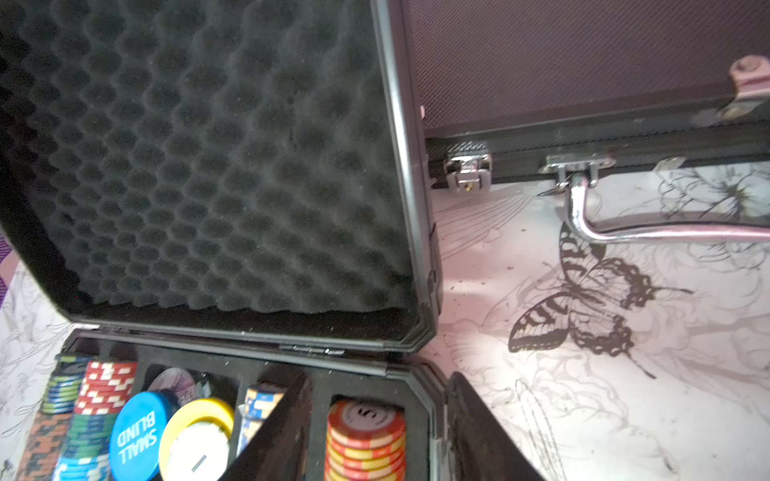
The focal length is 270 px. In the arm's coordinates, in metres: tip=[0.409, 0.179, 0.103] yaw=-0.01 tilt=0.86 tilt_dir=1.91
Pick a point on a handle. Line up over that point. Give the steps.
Handle: pixel (667, 234)
Where the gripper would land: (410, 375)
Offset right in the image ~ 0.130 m
Offset up in the image ~ 0.065 m
Image right, in the arm's axes = (cos(yaw), sin(yaw)) = (cos(-0.01), sin(-0.01)) = (1.000, -0.010)
Image up, in the arm's axes = (-sin(yaw), cos(yaw)) = (0.010, 1.000)
Move = offset right * image right + offset up * image up = 0.130 * (1.000, -0.010) + 0.065 * (0.010, 1.000) = (0.131, 0.064) m
Target = tip + move = (0.409, 0.179) + (0.131, 0.064) = (0.540, 0.243) m
Distance to move = sqrt(0.131**2 + 0.064**2) = 0.146 m
Already lined up (within 0.02 m)? 0.146 >= 0.02, so no
